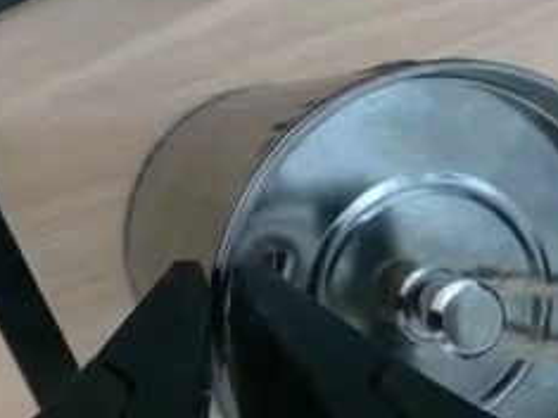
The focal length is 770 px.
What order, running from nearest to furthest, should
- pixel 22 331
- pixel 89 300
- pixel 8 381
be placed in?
pixel 22 331, pixel 89 300, pixel 8 381

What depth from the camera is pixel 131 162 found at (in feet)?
0.609

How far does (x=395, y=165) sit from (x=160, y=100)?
75mm

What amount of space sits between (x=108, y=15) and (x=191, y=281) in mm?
252

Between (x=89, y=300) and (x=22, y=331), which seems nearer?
(x=22, y=331)

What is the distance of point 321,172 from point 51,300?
8.8 cm

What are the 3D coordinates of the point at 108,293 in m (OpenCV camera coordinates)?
(-0.042, 0.021, 0.187)

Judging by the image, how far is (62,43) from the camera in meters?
0.319

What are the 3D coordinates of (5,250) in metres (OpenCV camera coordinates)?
(-0.056, 0.009, 0.151)

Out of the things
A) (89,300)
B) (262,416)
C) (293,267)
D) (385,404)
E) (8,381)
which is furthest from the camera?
(8,381)

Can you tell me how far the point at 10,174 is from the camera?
0.176m

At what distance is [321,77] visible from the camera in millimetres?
200

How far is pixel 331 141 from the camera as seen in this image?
12.8 cm

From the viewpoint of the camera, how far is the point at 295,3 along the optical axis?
0.195 metres

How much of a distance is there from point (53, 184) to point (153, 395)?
4.80 inches

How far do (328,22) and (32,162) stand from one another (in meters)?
0.083

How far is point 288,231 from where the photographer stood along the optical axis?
4.97 inches

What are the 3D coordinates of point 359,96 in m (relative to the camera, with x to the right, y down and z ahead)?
(0.012, -0.018, 0.125)

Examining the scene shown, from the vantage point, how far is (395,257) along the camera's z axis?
0.131 m

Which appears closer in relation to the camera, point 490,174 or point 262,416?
point 262,416

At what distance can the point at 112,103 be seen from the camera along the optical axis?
0.599 feet

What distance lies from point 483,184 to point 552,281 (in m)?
0.022
